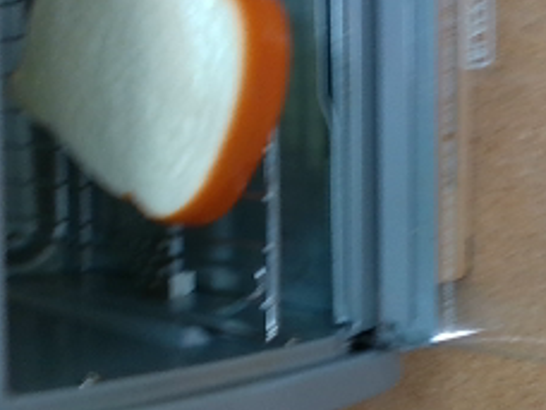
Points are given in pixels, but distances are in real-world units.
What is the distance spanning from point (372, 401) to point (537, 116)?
0.576 ft

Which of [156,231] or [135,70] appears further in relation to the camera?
[156,231]

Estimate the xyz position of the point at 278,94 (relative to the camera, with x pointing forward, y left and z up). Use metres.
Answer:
(0.247, -0.002, 0.037)

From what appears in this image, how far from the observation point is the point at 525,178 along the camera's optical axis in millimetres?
332

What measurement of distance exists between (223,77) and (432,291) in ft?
0.401

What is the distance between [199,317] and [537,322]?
15.3 cm

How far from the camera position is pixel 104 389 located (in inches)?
8.86

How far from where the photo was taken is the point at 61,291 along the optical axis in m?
0.375

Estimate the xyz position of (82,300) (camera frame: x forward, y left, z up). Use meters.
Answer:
(0.349, 0.089, -0.045)

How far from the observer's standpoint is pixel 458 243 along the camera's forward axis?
1.143 ft

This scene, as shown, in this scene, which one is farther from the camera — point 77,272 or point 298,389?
point 77,272

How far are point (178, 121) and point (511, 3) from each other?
0.569 ft

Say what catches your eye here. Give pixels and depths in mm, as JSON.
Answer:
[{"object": "rack", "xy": [142, 250], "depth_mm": 370}, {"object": "toast", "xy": [142, 46], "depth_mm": 267}]

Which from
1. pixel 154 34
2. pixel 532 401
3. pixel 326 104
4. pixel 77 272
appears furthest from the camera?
pixel 77 272

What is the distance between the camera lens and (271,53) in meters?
0.241

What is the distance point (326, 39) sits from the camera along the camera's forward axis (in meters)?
0.298

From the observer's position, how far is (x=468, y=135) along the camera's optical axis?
35.0cm

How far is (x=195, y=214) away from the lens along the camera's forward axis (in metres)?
0.264
